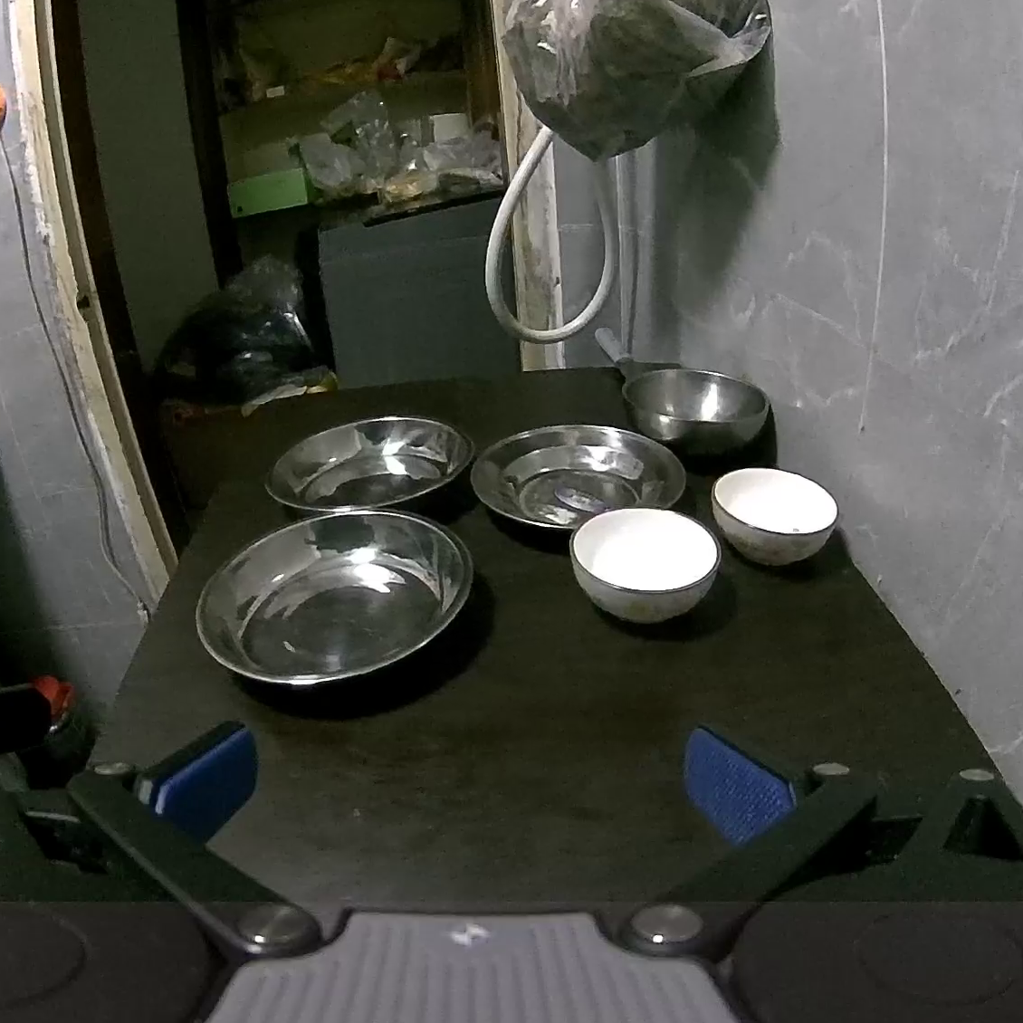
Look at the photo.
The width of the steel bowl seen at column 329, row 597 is 16.5 cm.
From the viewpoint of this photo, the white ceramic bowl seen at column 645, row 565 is 39.2 cm away.
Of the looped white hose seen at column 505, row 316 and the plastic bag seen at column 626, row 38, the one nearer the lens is the plastic bag.
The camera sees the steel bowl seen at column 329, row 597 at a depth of 41.5 cm.
